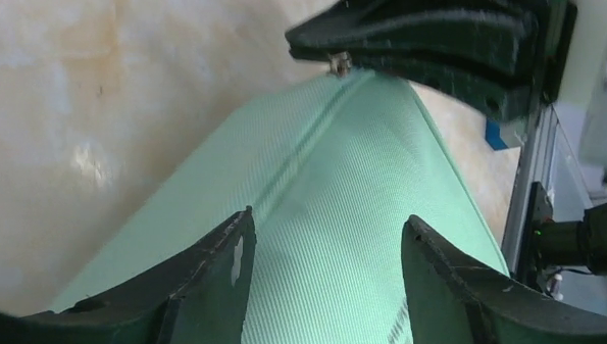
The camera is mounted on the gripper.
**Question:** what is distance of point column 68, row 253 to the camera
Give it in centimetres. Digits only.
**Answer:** 20.4

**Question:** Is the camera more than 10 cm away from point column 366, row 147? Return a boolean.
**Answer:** True

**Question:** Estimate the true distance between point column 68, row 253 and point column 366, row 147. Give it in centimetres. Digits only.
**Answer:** 14.5

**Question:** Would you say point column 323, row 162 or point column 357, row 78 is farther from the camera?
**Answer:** point column 357, row 78

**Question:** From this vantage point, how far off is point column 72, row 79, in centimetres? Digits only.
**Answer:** 21.7

